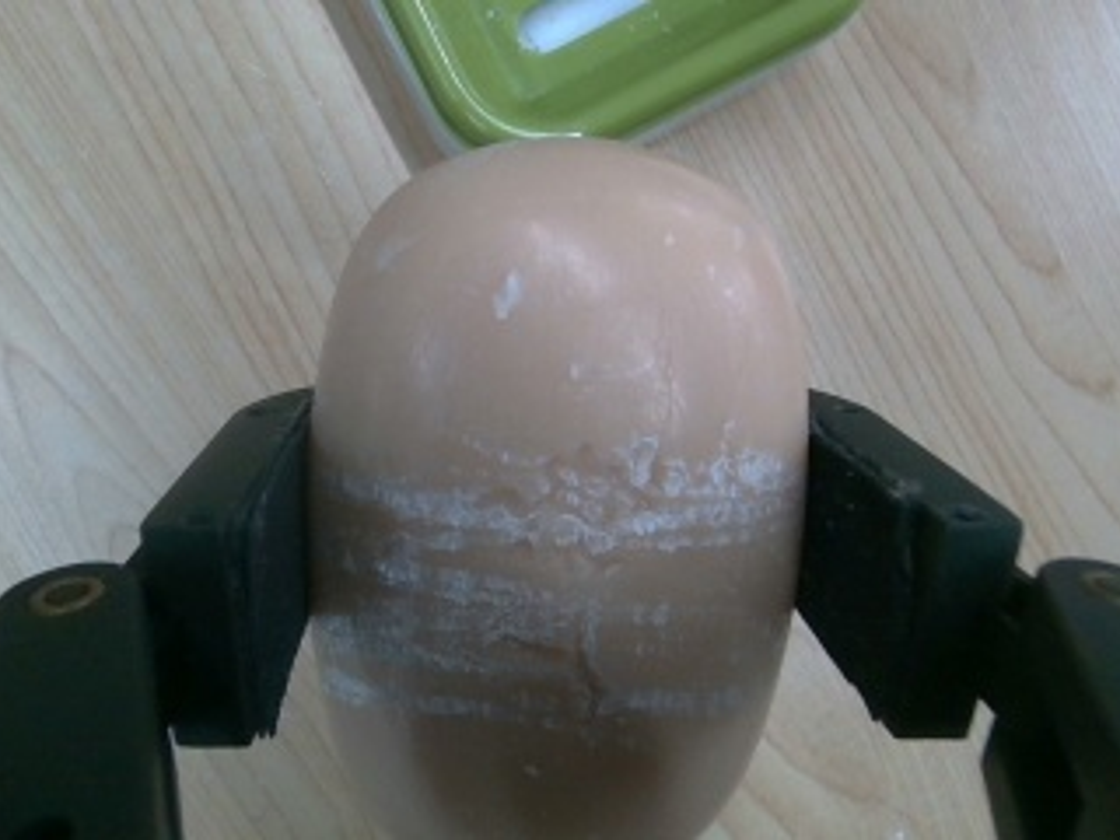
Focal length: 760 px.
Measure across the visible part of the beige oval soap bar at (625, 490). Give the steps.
Physical span ~ 5.5 cm
Edge pixels: (313, 490), (799, 490)
Apparent span = 799 - 313 = 486 px
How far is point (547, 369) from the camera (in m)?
0.075
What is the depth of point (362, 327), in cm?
8.2
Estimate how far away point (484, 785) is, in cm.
8.5
